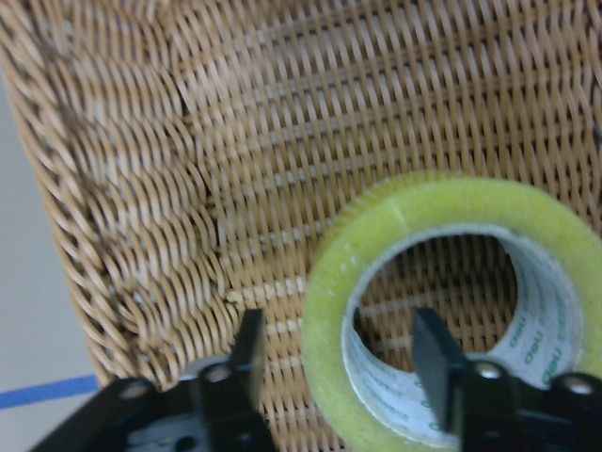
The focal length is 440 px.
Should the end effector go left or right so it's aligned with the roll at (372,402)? right
